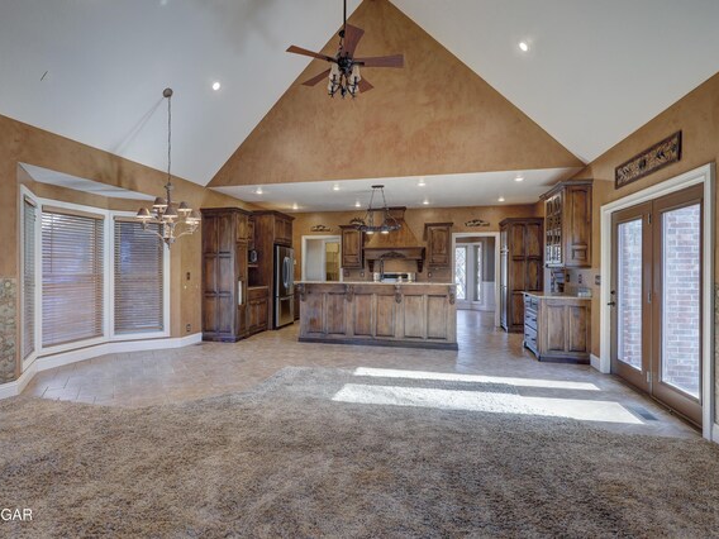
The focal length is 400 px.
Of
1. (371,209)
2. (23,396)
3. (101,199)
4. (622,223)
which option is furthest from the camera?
(371,209)

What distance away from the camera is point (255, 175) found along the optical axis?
6927 millimetres

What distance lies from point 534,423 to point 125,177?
5.93 m

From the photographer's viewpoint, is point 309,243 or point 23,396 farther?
point 309,243

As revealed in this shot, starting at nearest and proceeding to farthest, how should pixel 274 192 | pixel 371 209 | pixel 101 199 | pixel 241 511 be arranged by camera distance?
pixel 241 511
pixel 101 199
pixel 274 192
pixel 371 209

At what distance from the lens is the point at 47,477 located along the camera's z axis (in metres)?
2.47

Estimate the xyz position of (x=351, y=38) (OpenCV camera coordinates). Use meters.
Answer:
(-0.08, -2.03, 3.49)

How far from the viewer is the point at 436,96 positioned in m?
6.05

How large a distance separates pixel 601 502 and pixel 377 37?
20.5 feet

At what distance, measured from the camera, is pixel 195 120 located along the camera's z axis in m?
5.72

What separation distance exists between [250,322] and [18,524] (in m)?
5.68

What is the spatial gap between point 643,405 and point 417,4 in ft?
18.2

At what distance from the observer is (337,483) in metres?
2.46

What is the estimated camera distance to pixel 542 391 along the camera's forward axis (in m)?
4.43

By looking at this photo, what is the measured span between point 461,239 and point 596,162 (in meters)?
7.43

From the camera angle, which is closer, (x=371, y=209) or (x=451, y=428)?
(x=451, y=428)

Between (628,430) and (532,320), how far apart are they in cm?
297

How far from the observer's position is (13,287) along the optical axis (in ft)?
13.1

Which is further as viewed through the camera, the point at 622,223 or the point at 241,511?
the point at 622,223

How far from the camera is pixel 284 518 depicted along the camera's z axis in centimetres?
211

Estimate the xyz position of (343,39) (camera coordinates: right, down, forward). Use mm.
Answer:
(-148, -2059, 3563)

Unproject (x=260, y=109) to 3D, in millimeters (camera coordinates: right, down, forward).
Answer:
(-1642, -2630, 6474)

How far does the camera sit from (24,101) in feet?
12.7
